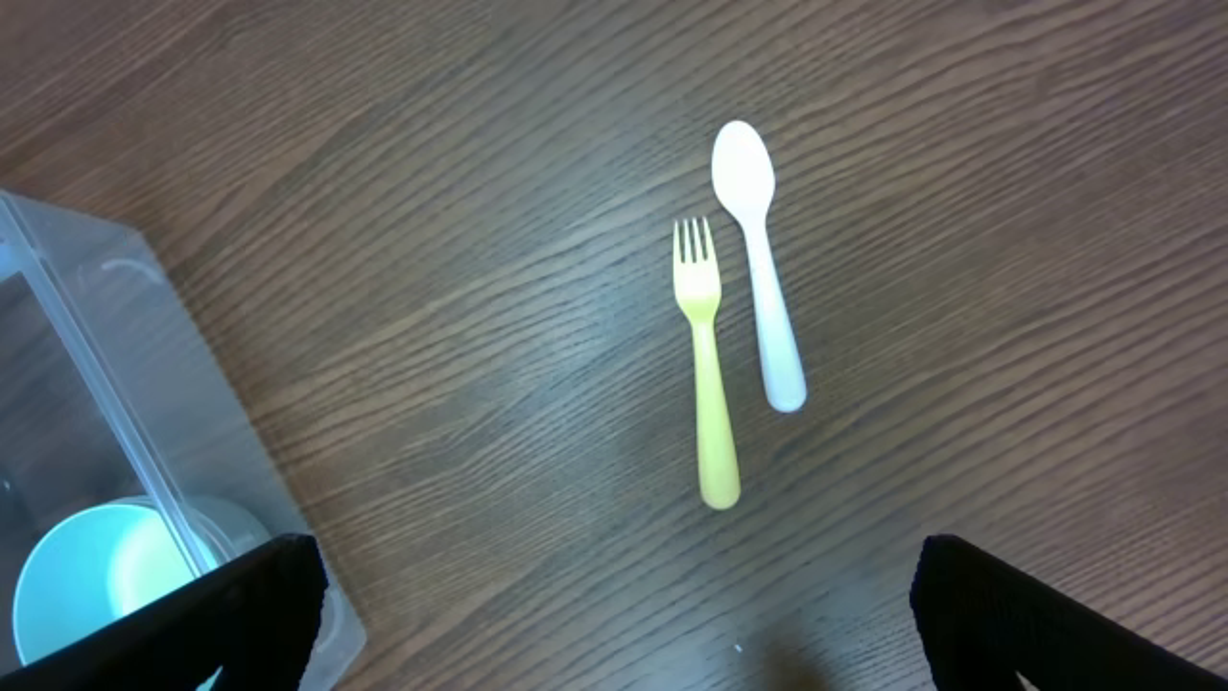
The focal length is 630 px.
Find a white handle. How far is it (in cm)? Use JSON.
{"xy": [778, 346], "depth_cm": 34.2}
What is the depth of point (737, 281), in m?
0.35
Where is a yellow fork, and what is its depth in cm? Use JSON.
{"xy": [697, 275], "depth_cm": 34.6}
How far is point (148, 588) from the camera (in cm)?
36.5
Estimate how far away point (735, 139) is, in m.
0.34
